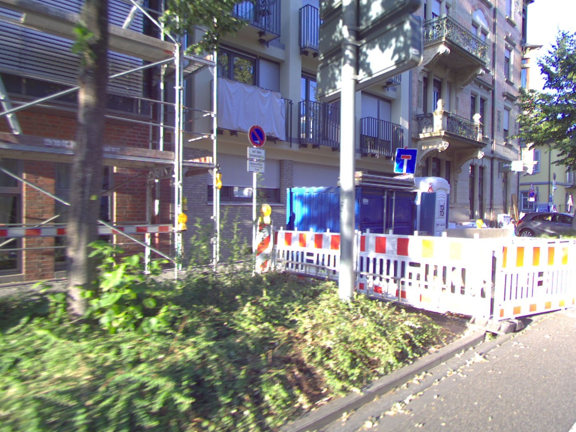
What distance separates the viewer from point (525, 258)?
16.2 ft

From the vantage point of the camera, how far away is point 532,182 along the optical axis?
35835mm

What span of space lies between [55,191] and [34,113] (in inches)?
58.8

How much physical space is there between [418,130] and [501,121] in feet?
29.8

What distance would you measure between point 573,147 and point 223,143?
41.6 ft

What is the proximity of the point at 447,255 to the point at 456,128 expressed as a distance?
12961 millimetres

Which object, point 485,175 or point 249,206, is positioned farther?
point 485,175

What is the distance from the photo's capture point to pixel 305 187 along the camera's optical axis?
303 inches

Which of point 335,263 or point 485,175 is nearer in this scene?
point 335,263

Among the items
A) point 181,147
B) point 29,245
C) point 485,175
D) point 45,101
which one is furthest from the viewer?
point 485,175

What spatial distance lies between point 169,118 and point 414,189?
5.68 metres

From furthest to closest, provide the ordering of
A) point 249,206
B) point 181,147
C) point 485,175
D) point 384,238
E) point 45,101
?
point 485,175 > point 249,206 > point 181,147 > point 45,101 > point 384,238

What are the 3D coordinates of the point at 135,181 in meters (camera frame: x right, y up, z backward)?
(-3.46, 0.75, -8.81)

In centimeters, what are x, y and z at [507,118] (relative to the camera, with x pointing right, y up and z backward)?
(1349, 577, -2297)

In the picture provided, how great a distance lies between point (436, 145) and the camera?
1582 centimetres

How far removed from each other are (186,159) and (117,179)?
5.07ft

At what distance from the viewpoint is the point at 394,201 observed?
7419mm

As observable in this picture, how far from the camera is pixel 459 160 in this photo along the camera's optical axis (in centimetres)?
1865

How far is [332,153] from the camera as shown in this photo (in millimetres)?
12742

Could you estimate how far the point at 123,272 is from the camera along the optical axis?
8422 millimetres

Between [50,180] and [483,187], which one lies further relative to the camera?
[483,187]

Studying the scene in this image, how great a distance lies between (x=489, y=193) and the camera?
70.5 ft

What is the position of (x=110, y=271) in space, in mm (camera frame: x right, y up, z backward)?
(-3857, -1155, -8484)
